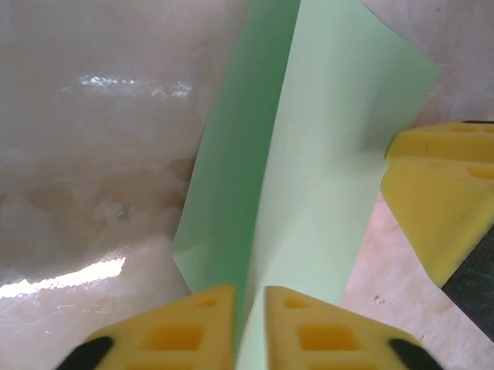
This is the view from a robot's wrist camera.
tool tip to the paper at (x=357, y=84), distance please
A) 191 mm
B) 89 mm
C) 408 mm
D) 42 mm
B
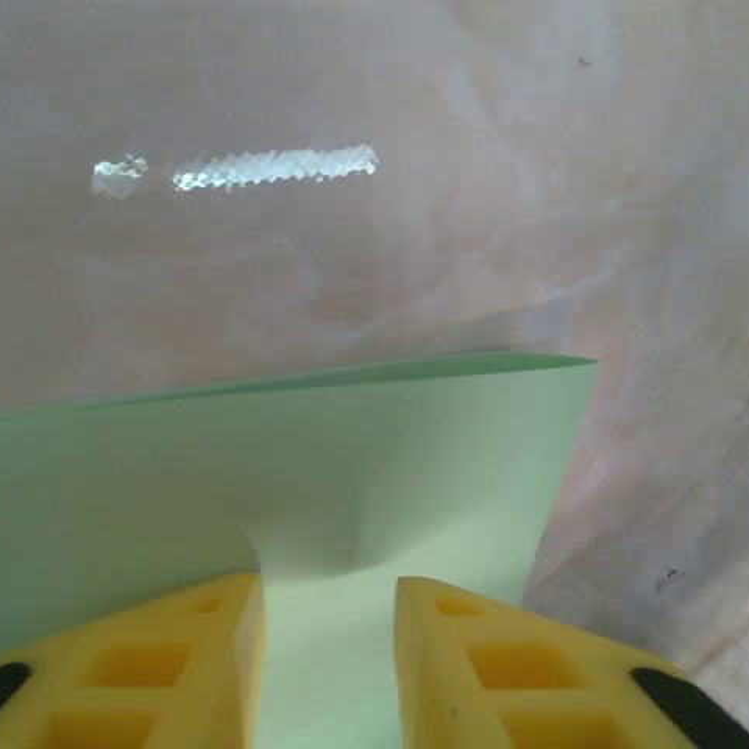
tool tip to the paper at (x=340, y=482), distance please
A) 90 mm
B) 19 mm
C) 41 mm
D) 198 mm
B
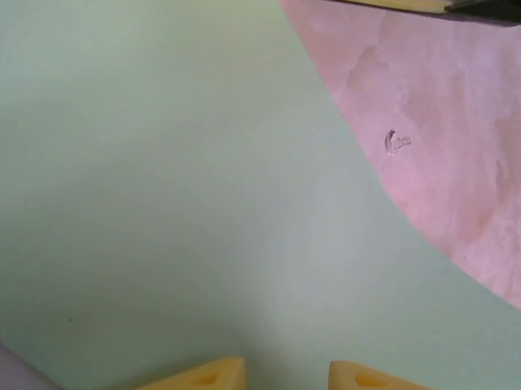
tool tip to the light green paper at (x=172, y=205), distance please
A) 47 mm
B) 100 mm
A
